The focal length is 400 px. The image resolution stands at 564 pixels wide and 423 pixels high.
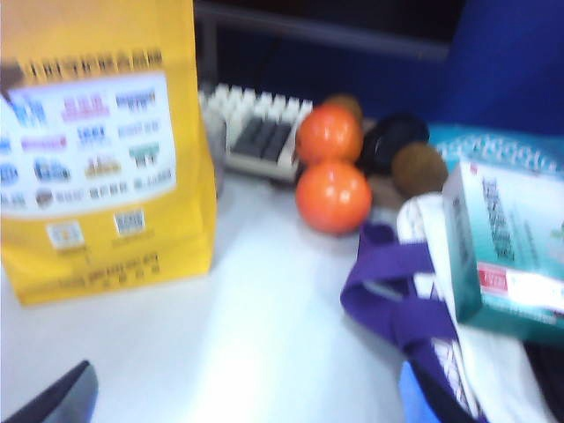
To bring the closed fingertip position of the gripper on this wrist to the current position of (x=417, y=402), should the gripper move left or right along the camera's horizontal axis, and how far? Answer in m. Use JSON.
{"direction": "right", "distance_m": 0.035}

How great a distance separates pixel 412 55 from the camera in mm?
400

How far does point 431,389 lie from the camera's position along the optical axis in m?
0.083

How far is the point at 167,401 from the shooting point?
11.11 inches

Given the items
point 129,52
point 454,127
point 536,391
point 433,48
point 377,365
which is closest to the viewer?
point 129,52

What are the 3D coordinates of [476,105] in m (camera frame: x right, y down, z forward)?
(0.247, -0.137, 0.525)

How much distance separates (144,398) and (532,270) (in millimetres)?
286

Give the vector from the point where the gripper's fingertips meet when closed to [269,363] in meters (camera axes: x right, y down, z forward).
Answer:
(-0.005, 0.082, 0.216)

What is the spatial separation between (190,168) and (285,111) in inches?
10.07

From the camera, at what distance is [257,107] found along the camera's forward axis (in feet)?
1.727

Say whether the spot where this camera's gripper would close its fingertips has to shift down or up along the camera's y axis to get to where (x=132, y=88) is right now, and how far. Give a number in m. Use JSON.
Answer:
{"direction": "up", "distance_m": 0.108}

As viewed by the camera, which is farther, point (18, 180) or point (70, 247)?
point (70, 247)

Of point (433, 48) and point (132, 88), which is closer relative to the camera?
point (132, 88)

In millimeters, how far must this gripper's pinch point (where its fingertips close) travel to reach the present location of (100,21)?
192

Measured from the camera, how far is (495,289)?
0.879 ft

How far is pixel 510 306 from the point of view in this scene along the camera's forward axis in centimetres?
26.2

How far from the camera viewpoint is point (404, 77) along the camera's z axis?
52.0cm

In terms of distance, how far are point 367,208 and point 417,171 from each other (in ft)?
0.205

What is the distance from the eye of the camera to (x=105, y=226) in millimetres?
294

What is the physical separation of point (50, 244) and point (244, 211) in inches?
7.96

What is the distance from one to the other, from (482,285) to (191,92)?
8.98 inches

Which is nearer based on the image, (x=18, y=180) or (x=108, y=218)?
(x=18, y=180)

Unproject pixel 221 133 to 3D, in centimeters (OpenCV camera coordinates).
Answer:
(-6.9, -8.1, 42.4)

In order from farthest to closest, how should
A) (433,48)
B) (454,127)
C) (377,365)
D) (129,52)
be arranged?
(454,127)
(433,48)
(377,365)
(129,52)

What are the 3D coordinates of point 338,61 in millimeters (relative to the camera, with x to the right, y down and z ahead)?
(67, -194, 523)

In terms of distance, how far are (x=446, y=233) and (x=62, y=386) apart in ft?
1.030

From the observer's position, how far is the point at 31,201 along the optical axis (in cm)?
26.0
